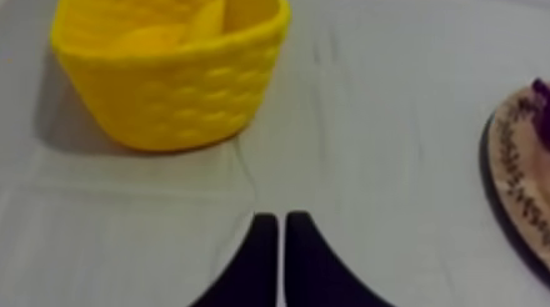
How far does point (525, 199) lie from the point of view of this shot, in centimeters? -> 37.9 cm
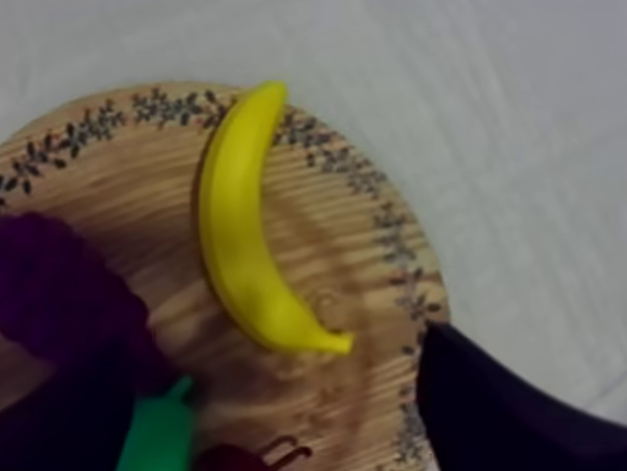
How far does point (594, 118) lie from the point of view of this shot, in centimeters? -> 39.3 cm
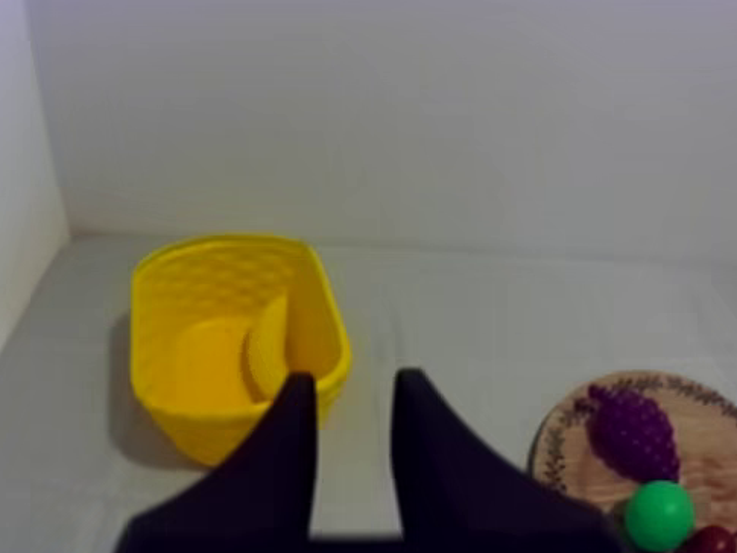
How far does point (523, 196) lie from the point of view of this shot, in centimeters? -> 81.2 cm
